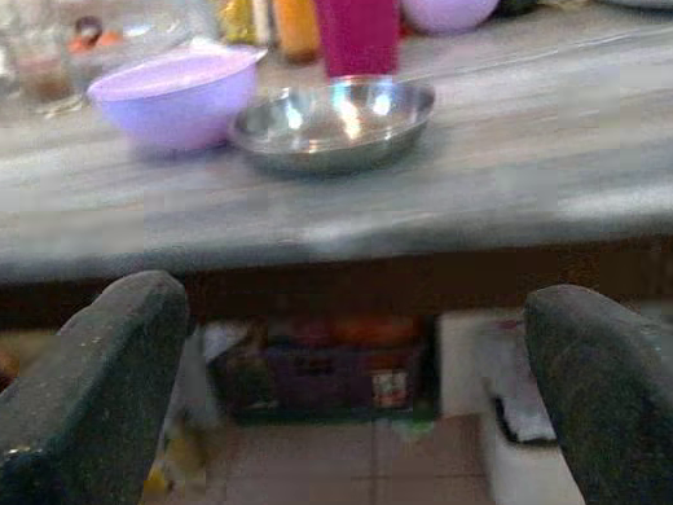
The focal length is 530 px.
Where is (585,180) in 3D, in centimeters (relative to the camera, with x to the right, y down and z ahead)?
(14.2, -4.1, 30.6)

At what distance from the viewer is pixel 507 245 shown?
289mm

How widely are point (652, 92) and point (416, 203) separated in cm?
23.7

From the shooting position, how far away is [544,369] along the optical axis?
95 millimetres

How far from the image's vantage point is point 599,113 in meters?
0.388

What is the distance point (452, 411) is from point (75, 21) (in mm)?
931

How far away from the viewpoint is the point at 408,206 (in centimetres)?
30.5

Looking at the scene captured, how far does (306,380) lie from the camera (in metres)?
0.999

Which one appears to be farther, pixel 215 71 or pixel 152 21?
pixel 152 21

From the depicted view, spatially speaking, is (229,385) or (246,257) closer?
(246,257)

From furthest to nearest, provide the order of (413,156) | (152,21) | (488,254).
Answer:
1. (152,21)
2. (413,156)
3. (488,254)

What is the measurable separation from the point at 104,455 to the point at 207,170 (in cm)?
34.4

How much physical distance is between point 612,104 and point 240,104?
280 millimetres

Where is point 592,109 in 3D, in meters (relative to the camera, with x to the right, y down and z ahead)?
(0.188, -0.105, 0.397)

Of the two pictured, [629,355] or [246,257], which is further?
[246,257]

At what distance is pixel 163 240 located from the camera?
12.10 inches

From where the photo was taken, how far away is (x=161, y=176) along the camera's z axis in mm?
393

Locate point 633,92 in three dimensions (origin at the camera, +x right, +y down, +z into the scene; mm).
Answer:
(227, -122, 414)

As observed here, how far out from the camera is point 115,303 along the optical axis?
0.268 feet

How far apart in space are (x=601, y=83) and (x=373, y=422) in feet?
2.555

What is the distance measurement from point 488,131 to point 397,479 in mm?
738

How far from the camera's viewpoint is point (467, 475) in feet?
3.044

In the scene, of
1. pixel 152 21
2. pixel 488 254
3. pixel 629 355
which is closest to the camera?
pixel 629 355
